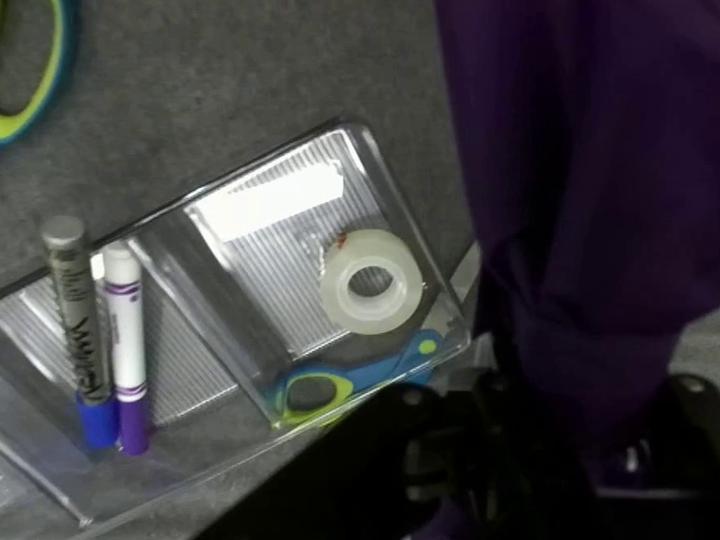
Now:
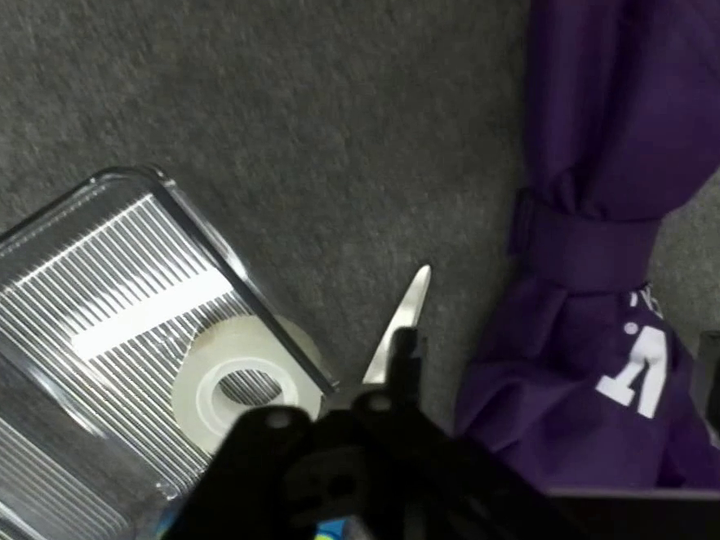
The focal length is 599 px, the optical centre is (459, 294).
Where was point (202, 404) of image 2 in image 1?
[341, 289]
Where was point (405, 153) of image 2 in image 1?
hidden
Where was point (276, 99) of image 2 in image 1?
[421, 74]
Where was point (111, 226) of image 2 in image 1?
[293, 152]
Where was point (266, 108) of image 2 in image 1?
[414, 80]
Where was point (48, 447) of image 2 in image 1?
[217, 308]
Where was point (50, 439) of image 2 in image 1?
[219, 303]
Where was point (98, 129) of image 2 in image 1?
[298, 82]
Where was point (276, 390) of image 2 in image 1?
[388, 282]
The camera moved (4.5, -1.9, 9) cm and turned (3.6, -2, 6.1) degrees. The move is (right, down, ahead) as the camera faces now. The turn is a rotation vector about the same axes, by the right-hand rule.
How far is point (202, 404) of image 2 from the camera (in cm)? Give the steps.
Match in image 1: (341, 289)
Lens distortion: small
With the camera's turn undone = (341, 289) rotated by (-3.6, 2, -6.1) degrees = (364, 338)
Disparity in x = 364 − 202 = 162 px
Pixels from centre = 364 − 459 = -95 px
Depth = (focal length × move right − pixels from centre × move ahead) / disparity = (599 × 4.5 − (-95) × 9) / 162 = (2695.5 − (-855)) / 162 = 3550.5 / 162 = 21.9 cm
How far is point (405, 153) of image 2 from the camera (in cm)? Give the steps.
Match in image 1: hidden, so can't triangulate
Depth by eye ≈ 22.4 cm
